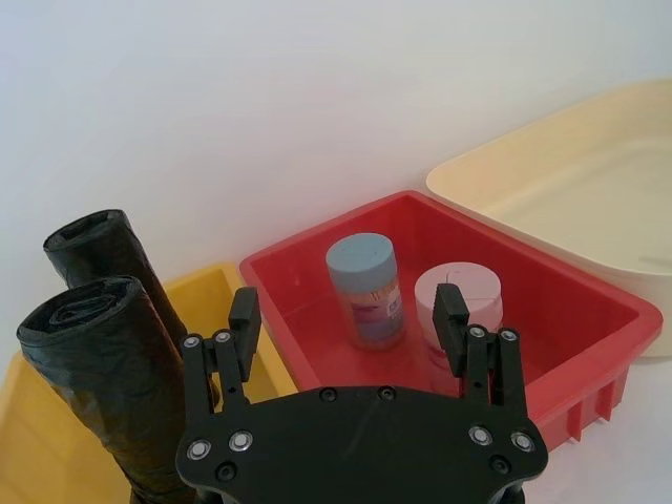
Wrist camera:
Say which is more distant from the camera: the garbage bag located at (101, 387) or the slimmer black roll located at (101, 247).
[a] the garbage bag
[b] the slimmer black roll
b
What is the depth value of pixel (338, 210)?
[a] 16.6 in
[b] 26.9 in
a
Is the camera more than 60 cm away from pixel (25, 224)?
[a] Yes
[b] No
b
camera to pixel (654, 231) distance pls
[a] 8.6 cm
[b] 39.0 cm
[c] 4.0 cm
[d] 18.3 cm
b
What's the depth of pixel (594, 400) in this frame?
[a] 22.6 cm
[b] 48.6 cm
a
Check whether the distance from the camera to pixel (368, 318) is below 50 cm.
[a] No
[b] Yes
b
